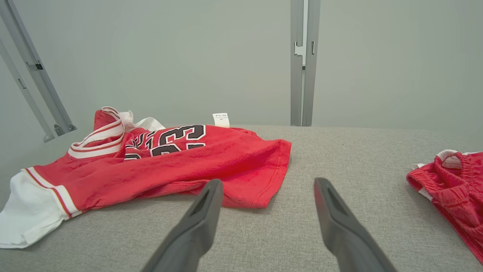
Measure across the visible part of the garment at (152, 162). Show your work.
Actual span ≈ 40.7 cm
Opposite edges: (11, 186), (285, 140)
Span in pixels = √((285 − 11)² + (186 − 140)²) = 278 px
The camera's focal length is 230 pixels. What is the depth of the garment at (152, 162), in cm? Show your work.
Distance from the camera = focal length × actual span ÷ span in pixels = 230 × 40.7 ÷ 278 = 33.7 cm
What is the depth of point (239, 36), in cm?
69.6
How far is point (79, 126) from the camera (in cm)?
100.6
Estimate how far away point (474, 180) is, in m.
0.262
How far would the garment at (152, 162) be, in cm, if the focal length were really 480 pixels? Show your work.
Distance from the camera = focal length × actual span ÷ span in pixels = 480 × 40.7 ÷ 278 = 70.3 cm
